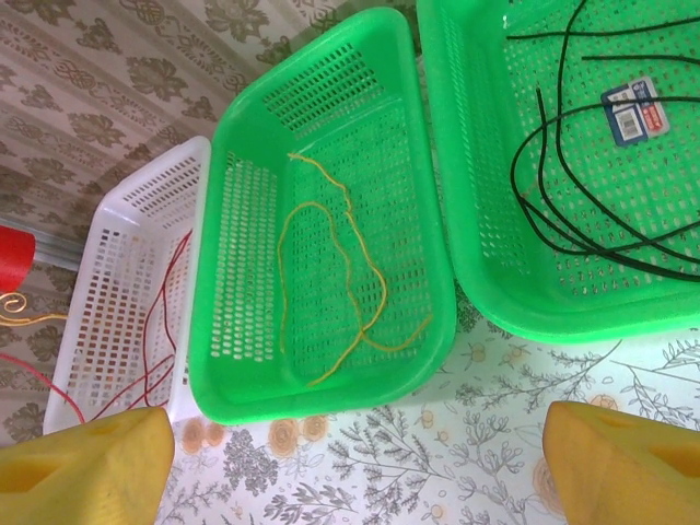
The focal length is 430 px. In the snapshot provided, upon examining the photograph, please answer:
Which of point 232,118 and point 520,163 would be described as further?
point 232,118

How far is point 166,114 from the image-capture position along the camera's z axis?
573 millimetres

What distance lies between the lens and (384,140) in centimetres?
47.6

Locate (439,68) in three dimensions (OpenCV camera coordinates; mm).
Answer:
(68, -154, 337)

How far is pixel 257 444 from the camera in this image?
0.448m

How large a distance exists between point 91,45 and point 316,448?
0.500 m

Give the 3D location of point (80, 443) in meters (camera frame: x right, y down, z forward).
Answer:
(-0.048, 0.032, 0.074)

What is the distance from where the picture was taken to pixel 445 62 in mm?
341

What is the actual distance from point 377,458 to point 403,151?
0.991ft

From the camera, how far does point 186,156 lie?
1.772ft

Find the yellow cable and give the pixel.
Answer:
(281, 275)

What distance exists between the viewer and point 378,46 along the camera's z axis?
0.425m

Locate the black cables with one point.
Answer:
(560,71)

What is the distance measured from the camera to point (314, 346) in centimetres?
44.2

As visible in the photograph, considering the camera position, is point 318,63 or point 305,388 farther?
point 318,63

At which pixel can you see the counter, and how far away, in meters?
[438, 461], 0.337 meters

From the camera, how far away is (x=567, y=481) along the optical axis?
3.38 inches

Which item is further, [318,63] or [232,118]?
[232,118]

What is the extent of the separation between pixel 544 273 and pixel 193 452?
0.434 metres

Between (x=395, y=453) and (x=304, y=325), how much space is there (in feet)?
0.533
